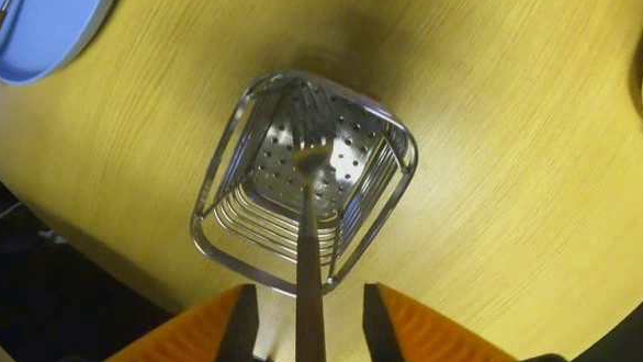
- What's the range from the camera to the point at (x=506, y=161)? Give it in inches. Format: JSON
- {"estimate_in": 8.9}
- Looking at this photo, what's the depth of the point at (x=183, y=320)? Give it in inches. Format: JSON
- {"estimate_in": 4.3}
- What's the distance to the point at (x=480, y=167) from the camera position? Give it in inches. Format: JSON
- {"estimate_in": 9.0}
